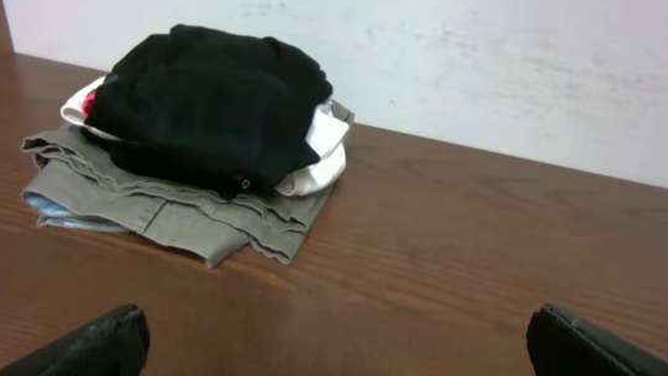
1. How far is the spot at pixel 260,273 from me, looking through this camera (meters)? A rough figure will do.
0.33 m or so.
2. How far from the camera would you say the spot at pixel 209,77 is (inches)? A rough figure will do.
Somewhere near 12 in.
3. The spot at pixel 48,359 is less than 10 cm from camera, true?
Yes
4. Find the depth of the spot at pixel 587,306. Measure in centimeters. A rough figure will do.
Estimated at 36 cm.
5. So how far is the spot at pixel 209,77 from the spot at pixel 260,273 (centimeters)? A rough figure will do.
Looks like 16 cm.
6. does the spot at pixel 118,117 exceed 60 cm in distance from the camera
No
